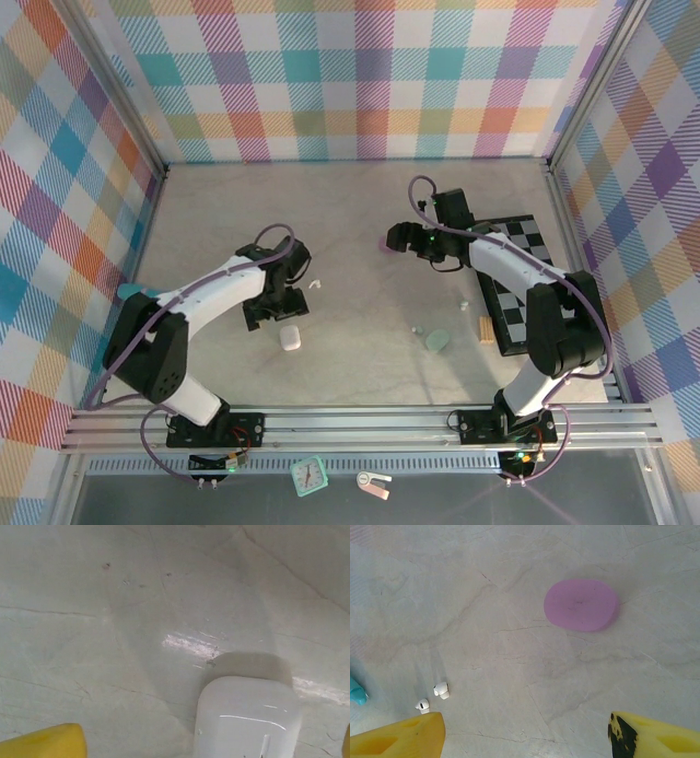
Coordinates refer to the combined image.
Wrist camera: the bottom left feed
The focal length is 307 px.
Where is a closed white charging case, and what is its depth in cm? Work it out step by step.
Position in the image: (248, 736)
Opposite edges: (195, 728), (295, 744)
Span in the image = sqrt((295 - 195)^2 + (744 - 728)^2) = 101 px
Actual span ≈ 4.4 cm
Distance = focal length * actual span / span in the image = 307 * 4.4 / 101 = 13.4 cm
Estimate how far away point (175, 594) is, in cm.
12.6
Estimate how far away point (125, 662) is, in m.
0.14
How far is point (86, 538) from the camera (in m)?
0.12
